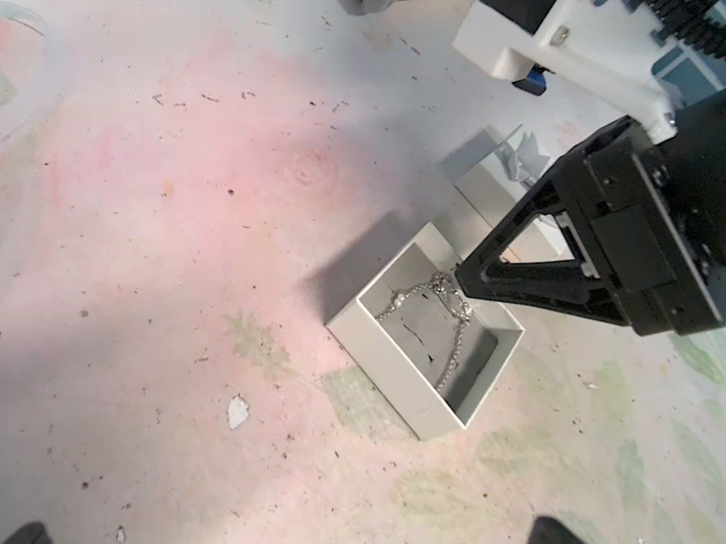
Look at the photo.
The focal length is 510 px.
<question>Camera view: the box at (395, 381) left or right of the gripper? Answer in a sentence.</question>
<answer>That's right.</answer>
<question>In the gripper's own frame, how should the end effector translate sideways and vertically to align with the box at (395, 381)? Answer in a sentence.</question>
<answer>Go 49 mm right and 73 mm down.</answer>
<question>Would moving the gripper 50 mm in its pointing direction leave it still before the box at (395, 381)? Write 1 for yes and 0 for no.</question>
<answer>1</answer>
